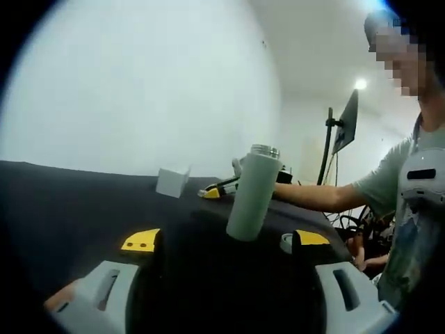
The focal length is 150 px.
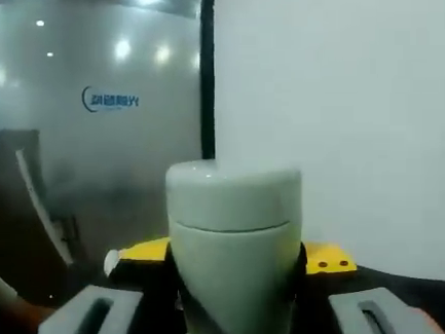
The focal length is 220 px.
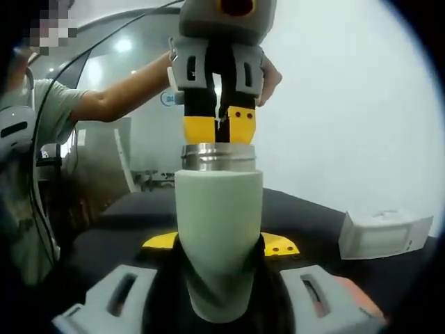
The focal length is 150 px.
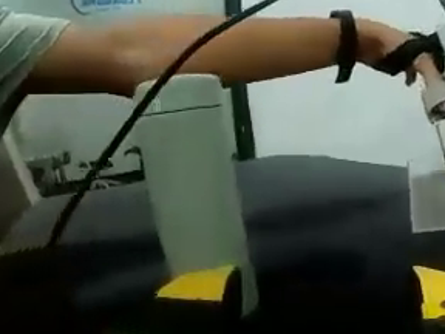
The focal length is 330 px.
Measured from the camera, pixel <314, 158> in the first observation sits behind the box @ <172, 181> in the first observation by 179.8 cm.
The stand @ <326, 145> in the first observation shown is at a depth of 86.1 cm.
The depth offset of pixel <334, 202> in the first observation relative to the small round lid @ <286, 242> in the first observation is 13.3 cm.
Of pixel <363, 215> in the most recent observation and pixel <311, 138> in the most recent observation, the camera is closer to pixel <363, 215> in the most recent observation.
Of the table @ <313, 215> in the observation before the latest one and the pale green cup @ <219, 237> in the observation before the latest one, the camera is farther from the table.
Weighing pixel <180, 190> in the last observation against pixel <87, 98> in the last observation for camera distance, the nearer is pixel <180, 190> in the last observation.
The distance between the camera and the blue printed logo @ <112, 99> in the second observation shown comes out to 75.4 cm.
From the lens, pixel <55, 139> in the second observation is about 65.2 cm away.
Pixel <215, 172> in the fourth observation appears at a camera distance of 20.4 cm.
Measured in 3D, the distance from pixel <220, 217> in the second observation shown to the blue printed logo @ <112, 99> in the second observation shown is 85.3 cm.
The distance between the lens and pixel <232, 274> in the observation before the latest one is 7.7 cm.
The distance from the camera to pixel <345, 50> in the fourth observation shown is 28.5 cm.
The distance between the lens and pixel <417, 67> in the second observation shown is 29.3 cm.
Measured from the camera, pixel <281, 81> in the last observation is 86.8 cm away.
